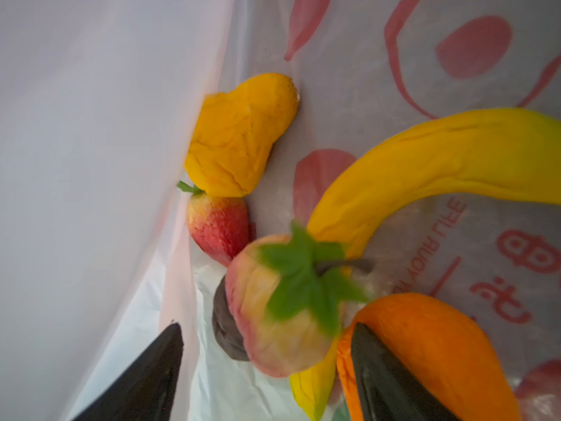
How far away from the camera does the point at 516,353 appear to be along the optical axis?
9.2 centimetres

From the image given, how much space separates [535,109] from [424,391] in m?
0.085

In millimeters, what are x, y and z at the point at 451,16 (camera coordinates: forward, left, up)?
(87, -60, 64)

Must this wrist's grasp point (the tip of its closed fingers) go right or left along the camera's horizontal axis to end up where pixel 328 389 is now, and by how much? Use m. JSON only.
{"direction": "right", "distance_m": 0.030}

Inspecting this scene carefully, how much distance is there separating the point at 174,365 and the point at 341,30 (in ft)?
0.510

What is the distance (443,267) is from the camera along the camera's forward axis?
10.3 centimetres

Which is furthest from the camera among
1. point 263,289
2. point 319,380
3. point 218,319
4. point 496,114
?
point 218,319

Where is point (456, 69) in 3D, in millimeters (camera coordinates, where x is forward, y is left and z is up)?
(89, -63, 47)

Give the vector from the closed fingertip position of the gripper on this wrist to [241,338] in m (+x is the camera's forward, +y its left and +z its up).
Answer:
(0.054, 0.019, -0.027)

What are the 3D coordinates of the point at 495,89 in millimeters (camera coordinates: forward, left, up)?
(83, -71, 37)

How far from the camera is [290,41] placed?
5.40 inches

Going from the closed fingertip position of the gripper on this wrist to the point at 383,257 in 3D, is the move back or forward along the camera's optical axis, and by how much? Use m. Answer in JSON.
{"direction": "forward", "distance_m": 0.025}

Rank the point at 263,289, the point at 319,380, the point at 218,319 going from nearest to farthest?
1. the point at 263,289
2. the point at 319,380
3. the point at 218,319

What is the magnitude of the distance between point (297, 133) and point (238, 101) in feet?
0.128

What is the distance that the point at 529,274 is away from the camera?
0.086 m

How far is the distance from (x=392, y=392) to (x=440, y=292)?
5.3cm

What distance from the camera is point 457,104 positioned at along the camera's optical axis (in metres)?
0.090

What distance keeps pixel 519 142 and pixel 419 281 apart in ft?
0.206

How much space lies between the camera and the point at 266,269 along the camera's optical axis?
3.86 inches

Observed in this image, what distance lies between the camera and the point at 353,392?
95 mm

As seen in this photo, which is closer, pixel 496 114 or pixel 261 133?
pixel 496 114

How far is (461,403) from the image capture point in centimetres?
6.8

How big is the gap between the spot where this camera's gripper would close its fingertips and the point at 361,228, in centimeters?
5.9

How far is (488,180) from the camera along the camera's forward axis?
77 millimetres

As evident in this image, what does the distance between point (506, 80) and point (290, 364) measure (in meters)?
0.119

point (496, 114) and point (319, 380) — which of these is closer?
point (496, 114)
